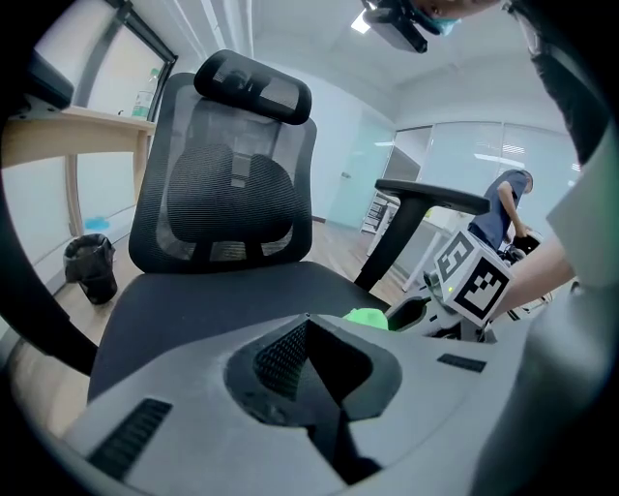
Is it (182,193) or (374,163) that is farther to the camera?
(374,163)

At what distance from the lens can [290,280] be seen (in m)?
0.331

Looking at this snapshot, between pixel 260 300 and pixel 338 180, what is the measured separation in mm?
2679

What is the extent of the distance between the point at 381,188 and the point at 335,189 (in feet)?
8.128

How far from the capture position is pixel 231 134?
0.298 metres

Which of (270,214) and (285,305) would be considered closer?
(285,305)

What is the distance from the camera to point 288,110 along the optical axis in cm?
36.7

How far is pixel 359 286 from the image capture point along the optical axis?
374mm

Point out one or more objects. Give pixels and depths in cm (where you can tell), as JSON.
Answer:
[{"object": "small bin", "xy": [91, 267]}, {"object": "cloth", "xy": [366, 317], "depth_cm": 18.3}, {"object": "mesh backrest", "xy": [227, 184]}, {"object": "seat", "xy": [213, 300], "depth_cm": 21.1}]

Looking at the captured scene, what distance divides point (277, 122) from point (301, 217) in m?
0.321

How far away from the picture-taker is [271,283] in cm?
30.5

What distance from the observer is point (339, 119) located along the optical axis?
2.004 meters

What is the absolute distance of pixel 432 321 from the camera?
0.127m

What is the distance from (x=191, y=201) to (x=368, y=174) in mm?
3003

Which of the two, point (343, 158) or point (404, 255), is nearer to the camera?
point (404, 255)

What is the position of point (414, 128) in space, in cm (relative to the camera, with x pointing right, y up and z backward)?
(193.8, 212.4, -184.4)

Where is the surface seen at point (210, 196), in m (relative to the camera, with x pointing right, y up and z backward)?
(-0.216, 0.111, -0.283)

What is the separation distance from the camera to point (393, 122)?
2.137 meters
